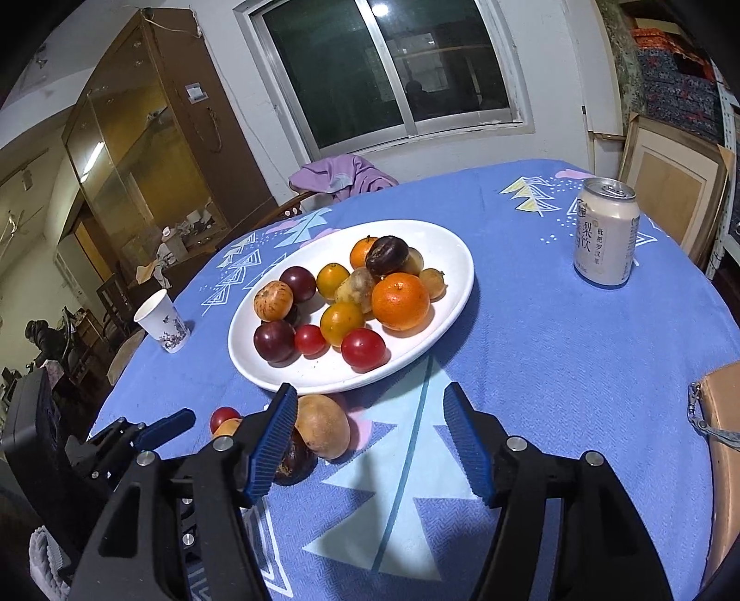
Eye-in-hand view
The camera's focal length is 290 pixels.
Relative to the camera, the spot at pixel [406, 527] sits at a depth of 13.0 cm.
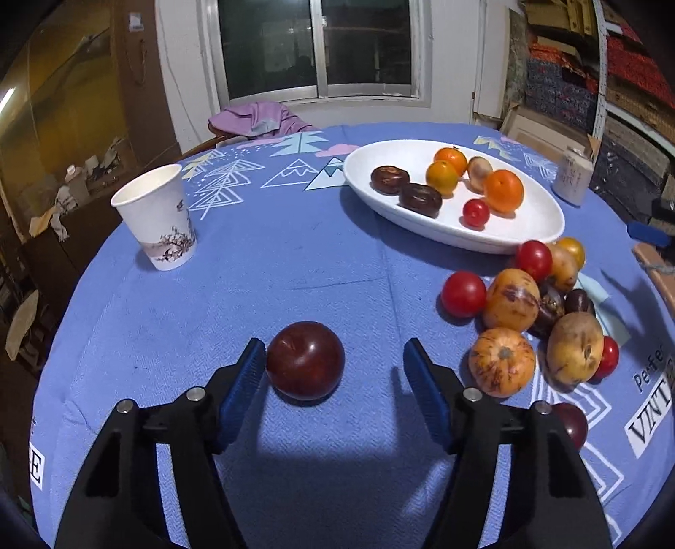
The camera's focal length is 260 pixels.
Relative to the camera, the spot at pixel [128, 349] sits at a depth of 14.5 cm.
